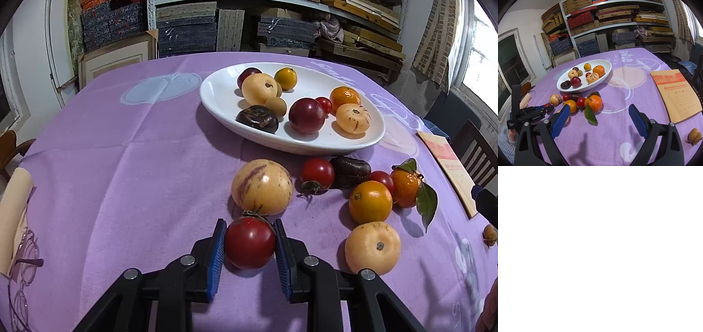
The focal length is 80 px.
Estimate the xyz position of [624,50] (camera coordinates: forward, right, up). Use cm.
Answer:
(59.7, 21.8, 29.0)

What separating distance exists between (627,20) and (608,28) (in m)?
0.384

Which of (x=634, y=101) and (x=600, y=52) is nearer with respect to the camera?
(x=634, y=101)

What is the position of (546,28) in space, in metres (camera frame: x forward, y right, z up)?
(1.109, -1.164, 1.229)

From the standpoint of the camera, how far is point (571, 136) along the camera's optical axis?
15.1cm

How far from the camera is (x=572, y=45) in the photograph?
53.50 inches

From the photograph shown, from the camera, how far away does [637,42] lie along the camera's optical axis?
43.76 inches

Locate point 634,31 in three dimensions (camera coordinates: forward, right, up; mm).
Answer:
(1060, 621, 947)

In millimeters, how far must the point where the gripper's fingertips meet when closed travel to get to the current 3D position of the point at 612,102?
89

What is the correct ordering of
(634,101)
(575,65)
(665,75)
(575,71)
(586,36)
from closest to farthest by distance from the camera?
(634,101)
(665,75)
(575,71)
(575,65)
(586,36)

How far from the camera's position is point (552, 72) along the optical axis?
2.167ft

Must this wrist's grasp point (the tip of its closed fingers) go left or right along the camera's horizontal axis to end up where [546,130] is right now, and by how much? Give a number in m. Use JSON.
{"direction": "left", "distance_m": 0.052}

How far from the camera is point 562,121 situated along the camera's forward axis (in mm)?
83

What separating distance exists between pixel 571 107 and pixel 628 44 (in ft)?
4.328

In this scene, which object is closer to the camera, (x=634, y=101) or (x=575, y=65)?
(x=634, y=101)

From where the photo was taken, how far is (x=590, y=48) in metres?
1.329

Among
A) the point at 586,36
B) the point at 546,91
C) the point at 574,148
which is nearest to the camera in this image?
the point at 574,148

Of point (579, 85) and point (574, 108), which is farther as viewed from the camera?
point (579, 85)

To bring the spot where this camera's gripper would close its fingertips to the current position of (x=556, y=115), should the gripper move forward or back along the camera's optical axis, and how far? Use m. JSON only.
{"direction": "back", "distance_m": 0.047}

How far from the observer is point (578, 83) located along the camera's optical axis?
0.944 feet

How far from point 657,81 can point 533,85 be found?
1646mm

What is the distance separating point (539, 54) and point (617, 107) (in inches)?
67.91

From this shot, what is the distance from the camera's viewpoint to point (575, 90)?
235 mm

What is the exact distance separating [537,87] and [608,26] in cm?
127.1

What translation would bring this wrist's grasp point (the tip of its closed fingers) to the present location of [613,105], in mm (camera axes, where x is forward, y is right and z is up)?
(70, 37, -21)

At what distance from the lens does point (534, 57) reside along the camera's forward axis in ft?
3.500

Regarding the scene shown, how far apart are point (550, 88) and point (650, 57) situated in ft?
2.022
